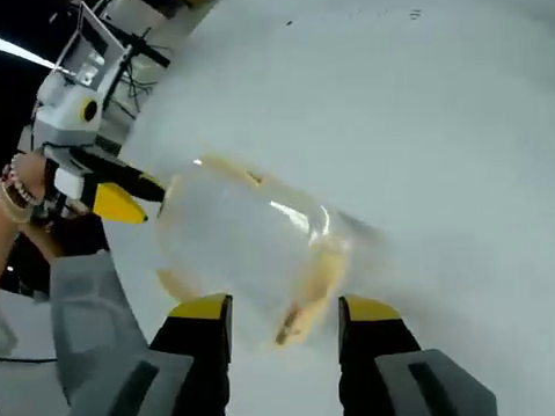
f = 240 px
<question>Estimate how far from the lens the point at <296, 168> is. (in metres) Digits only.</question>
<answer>0.245</answer>
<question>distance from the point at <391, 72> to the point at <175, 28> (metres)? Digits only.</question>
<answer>4.777</answer>
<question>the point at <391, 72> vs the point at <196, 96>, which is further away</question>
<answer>point at <196, 96></answer>
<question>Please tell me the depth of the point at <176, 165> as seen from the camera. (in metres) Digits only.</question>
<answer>0.384</answer>
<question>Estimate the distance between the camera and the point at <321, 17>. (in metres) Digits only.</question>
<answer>0.291</answer>
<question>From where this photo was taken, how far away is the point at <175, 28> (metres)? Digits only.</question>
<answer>3.276</answer>
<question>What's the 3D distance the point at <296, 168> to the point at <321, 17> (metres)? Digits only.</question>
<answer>0.261</answer>
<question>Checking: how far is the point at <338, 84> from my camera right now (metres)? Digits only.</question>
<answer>0.241</answer>
